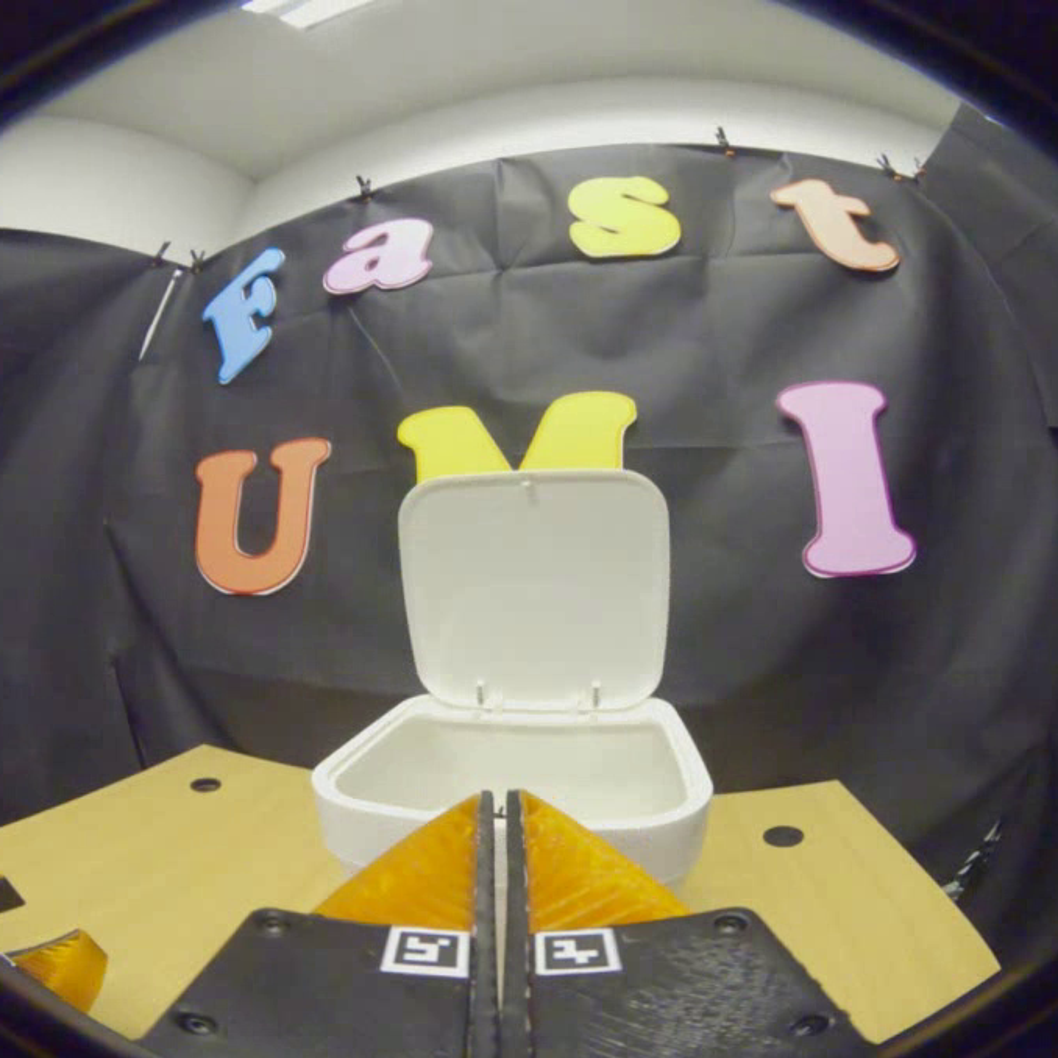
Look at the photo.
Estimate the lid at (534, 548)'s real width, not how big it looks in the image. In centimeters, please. ~19.6 centimeters.
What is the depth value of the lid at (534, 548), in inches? ~14.0 inches.
